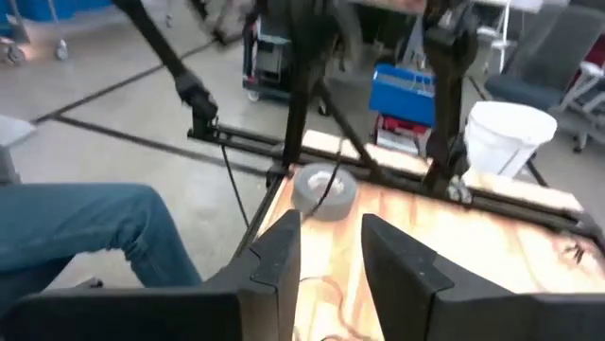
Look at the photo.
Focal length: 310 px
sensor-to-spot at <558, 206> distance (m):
0.774
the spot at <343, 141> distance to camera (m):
0.890
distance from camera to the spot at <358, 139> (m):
0.704
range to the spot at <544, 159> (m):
2.692
